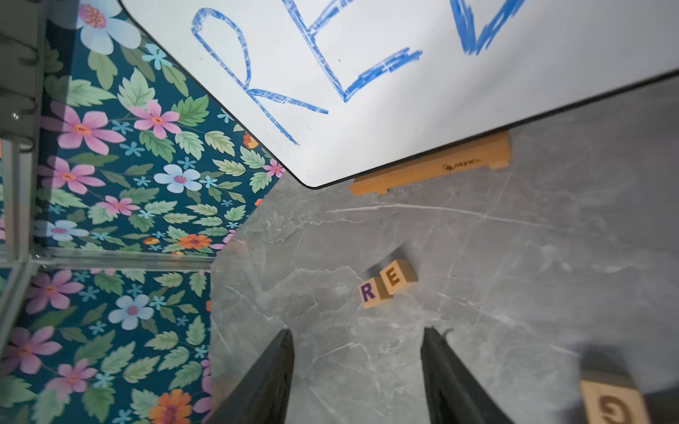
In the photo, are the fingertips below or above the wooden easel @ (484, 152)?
below
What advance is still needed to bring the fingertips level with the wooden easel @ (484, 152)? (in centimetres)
approx. 15.7 centimetres
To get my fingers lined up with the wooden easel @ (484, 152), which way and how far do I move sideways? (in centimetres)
12.3 centimetres right
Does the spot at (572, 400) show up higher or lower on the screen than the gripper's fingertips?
lower
